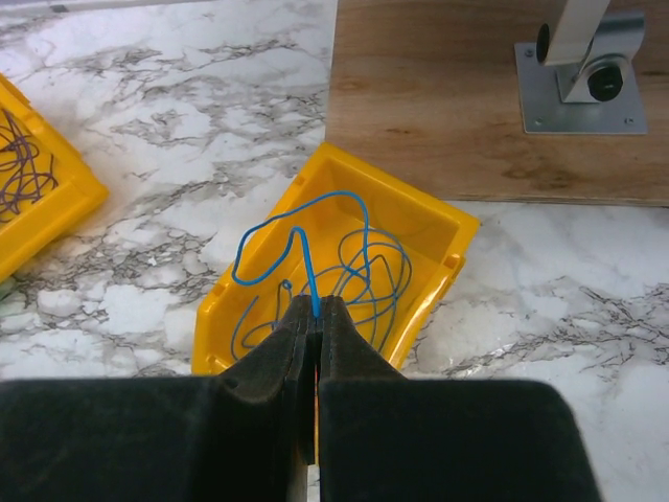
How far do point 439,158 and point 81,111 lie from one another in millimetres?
354

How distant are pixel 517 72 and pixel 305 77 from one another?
0.20 metres

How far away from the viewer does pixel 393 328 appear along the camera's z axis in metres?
0.31

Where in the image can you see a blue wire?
[301, 231]

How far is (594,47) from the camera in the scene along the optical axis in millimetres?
300

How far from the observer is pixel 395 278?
0.32 m

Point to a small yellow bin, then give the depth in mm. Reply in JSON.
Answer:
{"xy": [443, 225], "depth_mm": 264}

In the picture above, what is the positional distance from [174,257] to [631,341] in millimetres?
362

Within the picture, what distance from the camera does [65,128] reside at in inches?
15.79

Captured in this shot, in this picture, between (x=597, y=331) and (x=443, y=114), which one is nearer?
(x=597, y=331)

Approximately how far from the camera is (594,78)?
0.31 m

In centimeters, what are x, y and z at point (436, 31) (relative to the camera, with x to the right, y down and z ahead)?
(9.6, -21.4, 39.3)

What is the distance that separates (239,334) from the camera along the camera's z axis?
29.1 cm

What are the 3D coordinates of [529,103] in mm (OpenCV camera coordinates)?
(168, -131, 355)

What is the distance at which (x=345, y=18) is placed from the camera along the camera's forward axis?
0.41 m

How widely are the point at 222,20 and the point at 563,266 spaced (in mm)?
416

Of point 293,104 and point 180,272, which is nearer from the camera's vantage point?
point 180,272

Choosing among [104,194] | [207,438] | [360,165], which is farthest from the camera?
[104,194]

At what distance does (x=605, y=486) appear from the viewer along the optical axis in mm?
268
